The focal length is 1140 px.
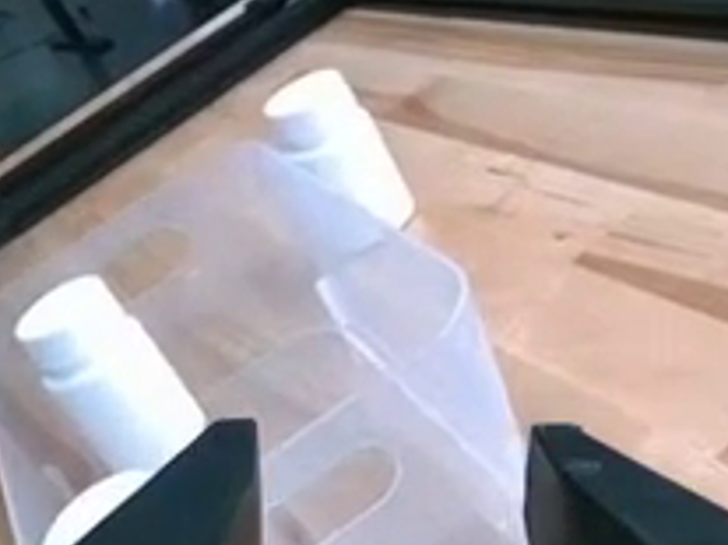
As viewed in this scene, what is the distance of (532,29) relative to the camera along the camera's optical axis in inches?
24.08

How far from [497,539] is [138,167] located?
0.485m

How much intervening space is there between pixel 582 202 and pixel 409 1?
326 mm

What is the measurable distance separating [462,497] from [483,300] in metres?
0.144

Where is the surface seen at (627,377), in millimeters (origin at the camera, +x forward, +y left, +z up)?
(350, -80, -32)

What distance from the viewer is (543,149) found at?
0.493m

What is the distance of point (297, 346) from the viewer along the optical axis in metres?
0.452

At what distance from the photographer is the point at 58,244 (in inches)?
26.77

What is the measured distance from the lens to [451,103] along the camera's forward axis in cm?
58.2

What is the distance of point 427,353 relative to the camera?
0.873ft

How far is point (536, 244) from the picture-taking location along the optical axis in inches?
17.14

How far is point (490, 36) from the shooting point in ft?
2.063

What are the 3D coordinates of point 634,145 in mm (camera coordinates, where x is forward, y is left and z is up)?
(460, -108, 51)

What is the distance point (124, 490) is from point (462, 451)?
85 mm

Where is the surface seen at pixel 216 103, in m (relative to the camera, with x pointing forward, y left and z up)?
(0.761, 0.101, 0.114)

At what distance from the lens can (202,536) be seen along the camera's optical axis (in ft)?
0.257
